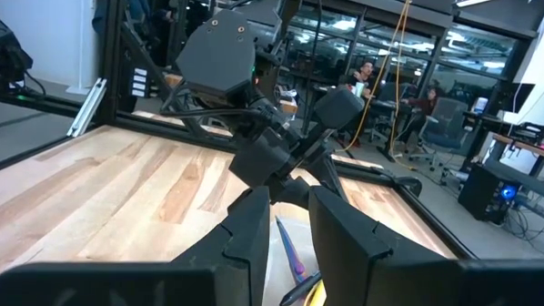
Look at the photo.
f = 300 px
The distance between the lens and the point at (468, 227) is 267 cm.
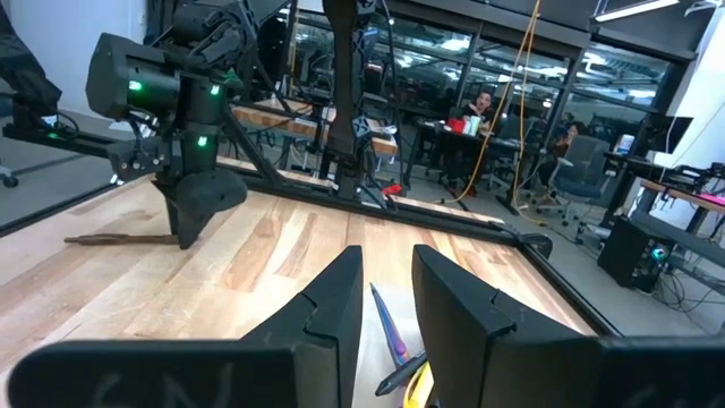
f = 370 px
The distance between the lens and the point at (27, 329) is 29 cm.
